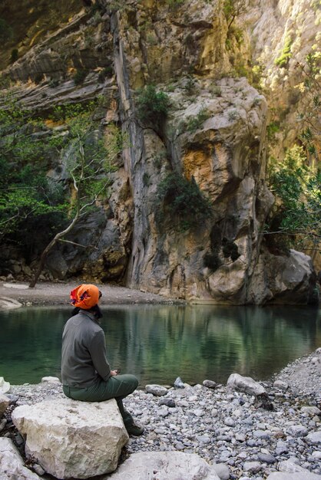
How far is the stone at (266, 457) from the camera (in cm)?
500.0
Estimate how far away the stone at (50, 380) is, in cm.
856.2
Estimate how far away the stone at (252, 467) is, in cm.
476.0
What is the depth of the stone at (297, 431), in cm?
593.4
